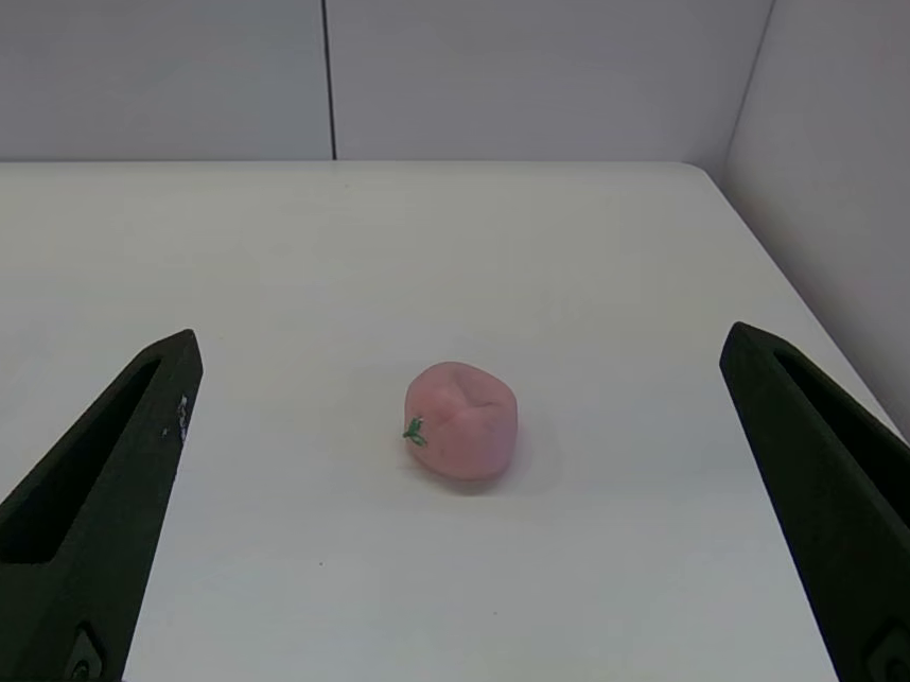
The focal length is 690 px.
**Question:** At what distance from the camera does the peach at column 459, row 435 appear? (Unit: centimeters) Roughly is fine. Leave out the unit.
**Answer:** 31

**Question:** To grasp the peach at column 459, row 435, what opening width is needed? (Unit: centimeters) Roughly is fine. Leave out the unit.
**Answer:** 5

